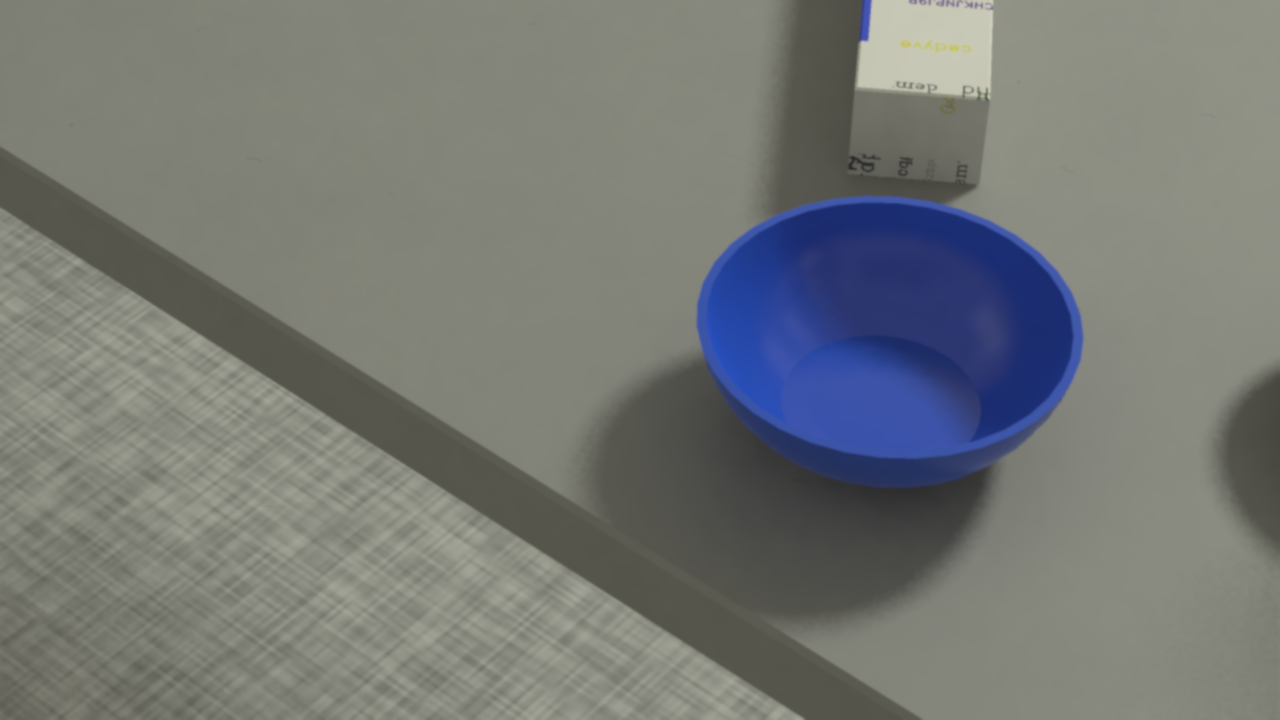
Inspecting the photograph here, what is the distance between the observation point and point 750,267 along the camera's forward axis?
2.887 feet

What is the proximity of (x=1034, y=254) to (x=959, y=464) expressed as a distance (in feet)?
0.294

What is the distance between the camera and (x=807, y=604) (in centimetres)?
81.9

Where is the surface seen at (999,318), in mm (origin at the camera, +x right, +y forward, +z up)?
(112, 884, 13)

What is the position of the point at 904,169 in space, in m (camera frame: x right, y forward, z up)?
(0.089, 0.955, 0.064)

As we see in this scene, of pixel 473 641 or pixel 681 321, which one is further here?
pixel 473 641

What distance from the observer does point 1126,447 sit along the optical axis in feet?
2.846

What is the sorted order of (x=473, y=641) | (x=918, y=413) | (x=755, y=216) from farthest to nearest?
(x=473, y=641)
(x=755, y=216)
(x=918, y=413)

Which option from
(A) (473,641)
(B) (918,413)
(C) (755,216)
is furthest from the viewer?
(A) (473,641)

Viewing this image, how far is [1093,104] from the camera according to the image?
3.249 feet

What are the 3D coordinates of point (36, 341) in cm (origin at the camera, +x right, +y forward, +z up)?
(-42.9, 201.7, 1.3)

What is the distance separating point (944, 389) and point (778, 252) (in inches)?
2.64

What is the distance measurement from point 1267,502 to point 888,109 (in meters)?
0.186

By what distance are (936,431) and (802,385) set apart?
0.146 ft

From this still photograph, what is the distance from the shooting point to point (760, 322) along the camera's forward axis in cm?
88.3

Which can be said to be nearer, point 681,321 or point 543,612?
point 681,321

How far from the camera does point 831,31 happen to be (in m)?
1.018

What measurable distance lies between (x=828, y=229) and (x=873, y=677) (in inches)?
6.31

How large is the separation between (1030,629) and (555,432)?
0.158 meters

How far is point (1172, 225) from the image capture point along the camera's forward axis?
37.15 inches

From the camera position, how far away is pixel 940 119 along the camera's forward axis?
3.081 feet

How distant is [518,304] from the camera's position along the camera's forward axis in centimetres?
91.0

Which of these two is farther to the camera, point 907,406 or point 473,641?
point 473,641
